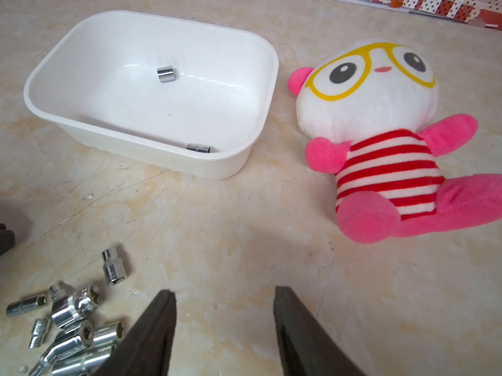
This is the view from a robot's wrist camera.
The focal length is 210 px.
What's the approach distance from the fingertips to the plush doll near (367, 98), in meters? 0.130 meters
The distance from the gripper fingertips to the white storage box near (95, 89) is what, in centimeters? 31.2 centimeters
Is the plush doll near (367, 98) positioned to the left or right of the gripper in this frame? right
